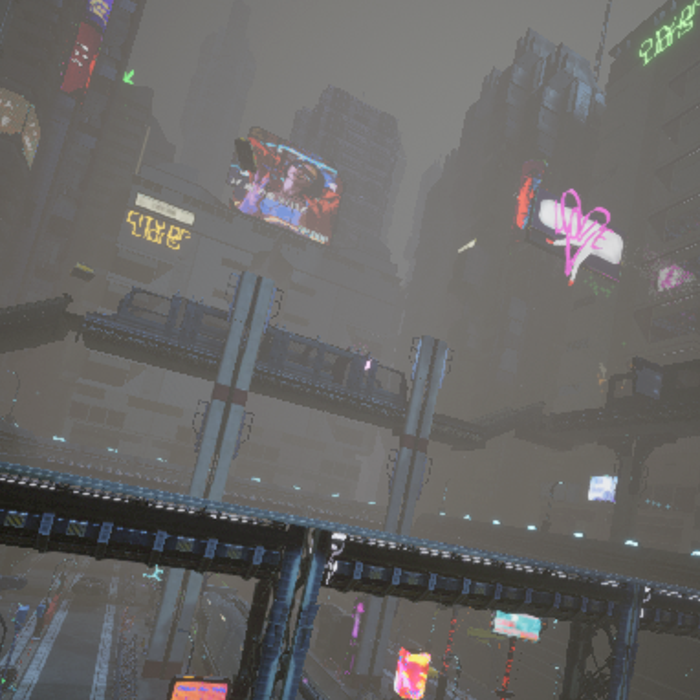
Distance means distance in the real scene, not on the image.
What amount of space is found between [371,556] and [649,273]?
61.4m

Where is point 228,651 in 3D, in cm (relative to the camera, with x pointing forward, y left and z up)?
(3318, 707, -1775)

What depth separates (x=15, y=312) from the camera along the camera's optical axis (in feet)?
129

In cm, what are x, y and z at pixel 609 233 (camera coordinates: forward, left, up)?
(7076, -3176, 1380)

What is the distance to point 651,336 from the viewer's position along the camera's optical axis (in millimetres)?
62791

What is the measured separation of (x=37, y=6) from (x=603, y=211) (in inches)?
3128

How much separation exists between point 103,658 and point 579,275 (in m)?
68.9

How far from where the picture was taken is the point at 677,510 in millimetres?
51118

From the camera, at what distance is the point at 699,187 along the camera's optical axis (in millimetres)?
62837

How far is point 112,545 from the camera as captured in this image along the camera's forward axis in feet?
52.5

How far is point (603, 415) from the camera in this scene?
44.4 metres

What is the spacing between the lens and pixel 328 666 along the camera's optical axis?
4483 cm

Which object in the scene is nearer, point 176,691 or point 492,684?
point 176,691

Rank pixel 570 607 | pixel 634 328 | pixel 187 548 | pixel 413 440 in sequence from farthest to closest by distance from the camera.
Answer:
pixel 634 328 > pixel 413 440 > pixel 570 607 > pixel 187 548

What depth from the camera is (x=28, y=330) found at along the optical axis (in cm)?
3956

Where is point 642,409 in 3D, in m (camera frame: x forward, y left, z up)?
(40.50, -21.53, -4.38)

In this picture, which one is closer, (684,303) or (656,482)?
(656,482)

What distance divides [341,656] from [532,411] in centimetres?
2689

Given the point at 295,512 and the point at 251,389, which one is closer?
the point at 251,389

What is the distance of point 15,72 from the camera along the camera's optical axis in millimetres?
89999

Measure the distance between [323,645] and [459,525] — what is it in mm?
18943

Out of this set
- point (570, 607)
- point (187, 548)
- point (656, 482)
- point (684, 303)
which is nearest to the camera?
point (187, 548)

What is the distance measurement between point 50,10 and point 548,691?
104045 millimetres
